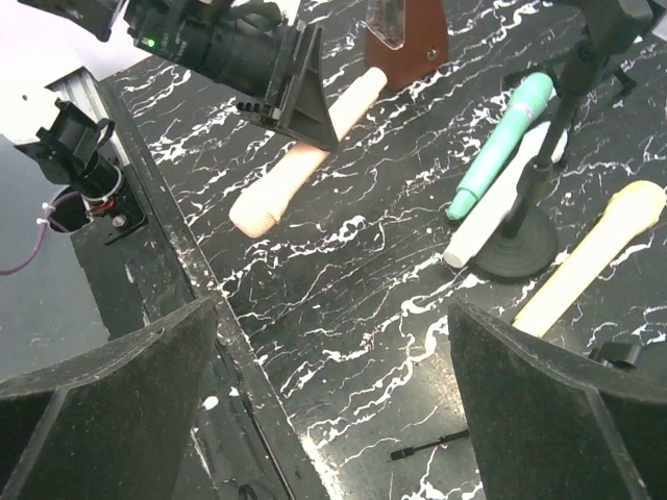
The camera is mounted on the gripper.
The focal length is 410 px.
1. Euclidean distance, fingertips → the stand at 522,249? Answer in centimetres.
37.7
